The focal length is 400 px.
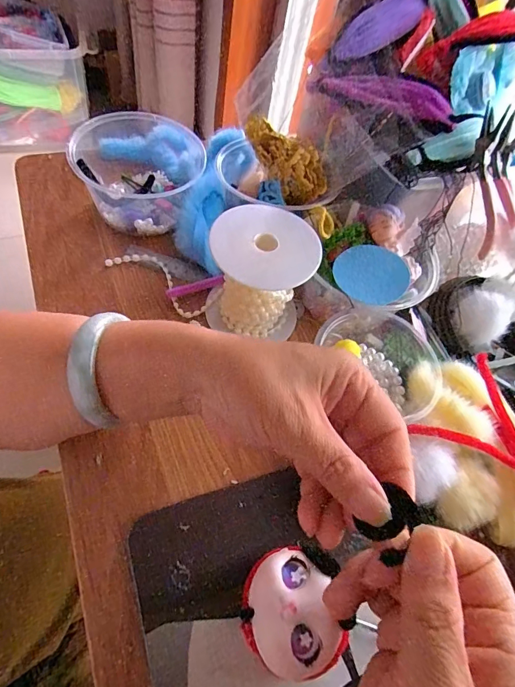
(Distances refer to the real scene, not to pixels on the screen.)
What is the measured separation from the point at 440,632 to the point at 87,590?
0.635 feet

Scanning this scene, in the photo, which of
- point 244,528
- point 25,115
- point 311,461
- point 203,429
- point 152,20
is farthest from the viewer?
point 25,115

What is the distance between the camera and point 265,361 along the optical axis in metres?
0.195

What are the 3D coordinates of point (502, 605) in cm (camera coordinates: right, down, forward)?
(9.8, 10.4, 16.0)

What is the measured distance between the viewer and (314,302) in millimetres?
342

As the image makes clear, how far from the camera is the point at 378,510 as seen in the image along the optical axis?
177 mm

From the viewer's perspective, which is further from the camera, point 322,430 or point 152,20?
point 152,20

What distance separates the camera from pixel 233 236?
0.283m

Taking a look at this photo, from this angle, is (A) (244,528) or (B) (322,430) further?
(A) (244,528)

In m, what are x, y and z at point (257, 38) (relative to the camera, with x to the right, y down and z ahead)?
(0.001, -0.881, 1.161)

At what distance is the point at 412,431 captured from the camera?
278 mm

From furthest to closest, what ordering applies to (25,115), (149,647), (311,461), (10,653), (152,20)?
1. (25,115)
2. (152,20)
3. (10,653)
4. (149,647)
5. (311,461)

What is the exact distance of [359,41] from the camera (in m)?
0.349

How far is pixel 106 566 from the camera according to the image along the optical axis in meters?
0.242

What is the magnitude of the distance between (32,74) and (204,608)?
4.879ft

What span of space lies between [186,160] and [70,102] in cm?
118.7

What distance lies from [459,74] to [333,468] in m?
0.369

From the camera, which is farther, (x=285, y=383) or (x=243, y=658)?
(x=243, y=658)

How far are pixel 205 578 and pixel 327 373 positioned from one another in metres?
0.152

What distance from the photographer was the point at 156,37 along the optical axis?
118.9 cm

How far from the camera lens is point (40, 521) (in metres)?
0.428

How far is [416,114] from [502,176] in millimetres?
92

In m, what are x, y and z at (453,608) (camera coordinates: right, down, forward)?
(0.073, 0.098, 0.149)
